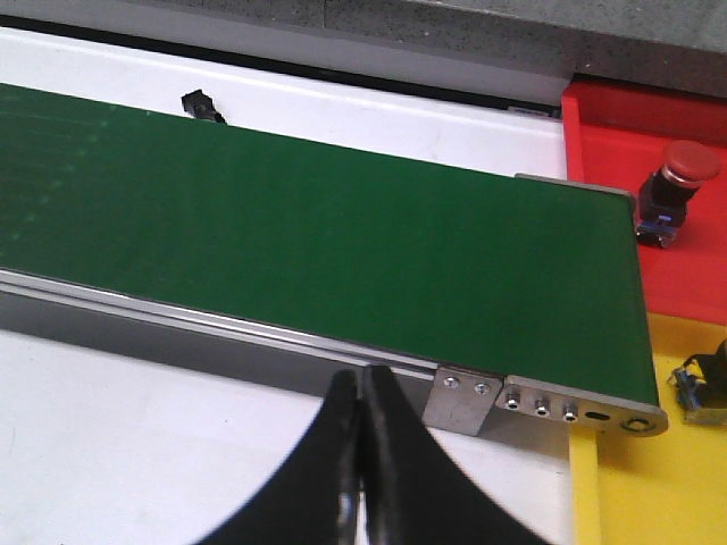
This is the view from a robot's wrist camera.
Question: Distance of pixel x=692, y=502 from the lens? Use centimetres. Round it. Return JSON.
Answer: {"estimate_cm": 31}

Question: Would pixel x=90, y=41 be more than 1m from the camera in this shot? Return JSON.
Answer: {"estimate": false}

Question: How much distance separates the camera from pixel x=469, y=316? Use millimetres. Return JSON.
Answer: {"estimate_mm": 297}

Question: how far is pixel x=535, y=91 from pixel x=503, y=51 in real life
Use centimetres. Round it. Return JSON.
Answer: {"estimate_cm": 6}

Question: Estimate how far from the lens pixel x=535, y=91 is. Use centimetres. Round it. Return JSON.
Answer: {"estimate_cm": 51}

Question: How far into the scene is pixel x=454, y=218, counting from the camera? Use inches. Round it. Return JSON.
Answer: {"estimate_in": 13}

